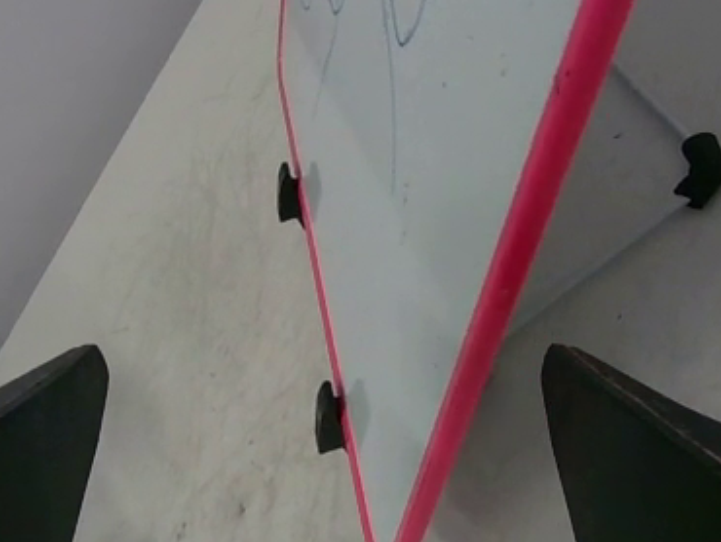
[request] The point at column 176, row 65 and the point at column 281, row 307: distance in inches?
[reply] 16.9
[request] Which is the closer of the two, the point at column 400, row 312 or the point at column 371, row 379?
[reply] point at column 400, row 312
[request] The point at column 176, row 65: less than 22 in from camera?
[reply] No
